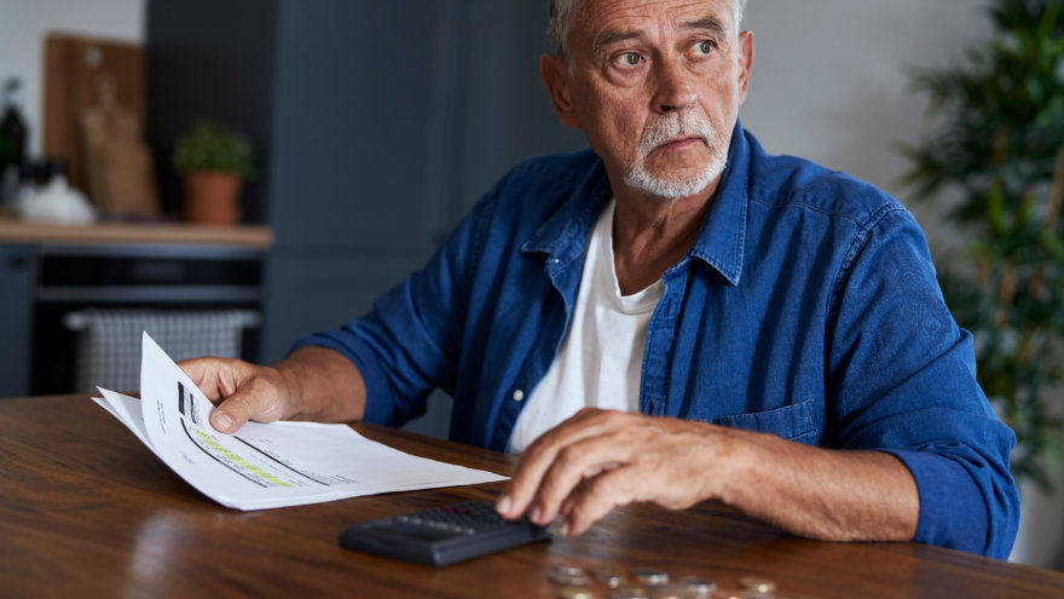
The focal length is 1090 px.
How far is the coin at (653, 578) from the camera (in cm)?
72.9
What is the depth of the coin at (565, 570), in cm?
73.8
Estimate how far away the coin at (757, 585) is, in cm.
73.0
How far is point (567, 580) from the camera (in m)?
0.720
